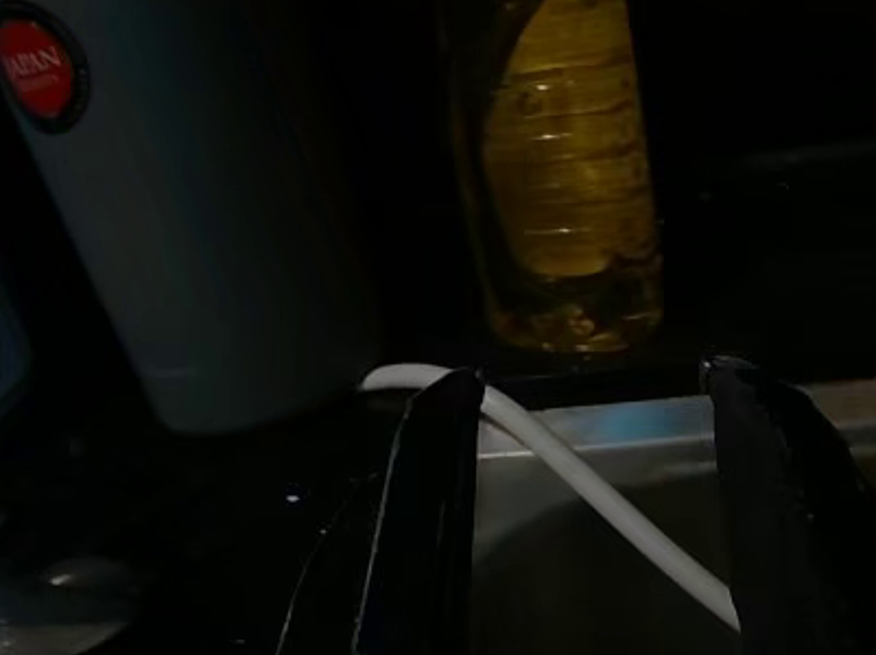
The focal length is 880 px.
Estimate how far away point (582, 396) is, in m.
0.363
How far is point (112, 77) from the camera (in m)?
0.305
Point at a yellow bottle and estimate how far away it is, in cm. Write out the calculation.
Location: (547, 103)
Edges: (452, 85), (634, 62)
Apparent size = sqrt((634 - 452)^2 + (85 - 62)^2) = 183 px
True size: about 7.5 cm
Depth = focal length * true size / apparent size = 880 * 7.5 / 183 = 36.1 cm
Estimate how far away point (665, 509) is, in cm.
33.4
